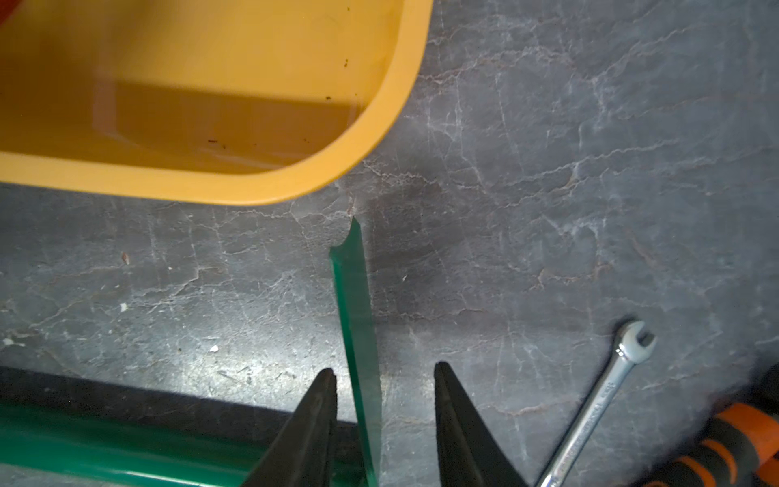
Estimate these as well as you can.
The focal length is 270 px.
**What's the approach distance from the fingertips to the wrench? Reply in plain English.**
Only counting the approach direction, the wrench is forward of the fingertip plane by 4.5 centimetres.

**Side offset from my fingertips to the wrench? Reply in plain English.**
The left-right offset of the wrench with respect to the end effector is 13.5 centimetres to the right.

